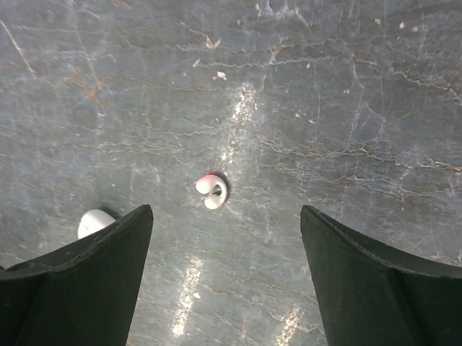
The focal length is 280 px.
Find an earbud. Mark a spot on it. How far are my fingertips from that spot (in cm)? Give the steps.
Where the fingertips would meet: pixel (226, 213), depth: about 14.9 cm
Earbud: pixel (211, 185), depth: about 22.5 cm
Ahead = object depth - fingertip depth = 22.5 - 14.9 = 7.6 cm
Right of the fingertips: about -1.3 cm
Down from the fingertips: about -1.1 cm
Distance = sqrt(ahead^2 + right^2 + down^2) = sqrt(7.6^2 + (-1.3)^2 + (-1.1)^2) = 7.8 cm
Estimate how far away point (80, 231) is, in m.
0.285
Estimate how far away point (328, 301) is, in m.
0.111
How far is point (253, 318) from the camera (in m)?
0.253
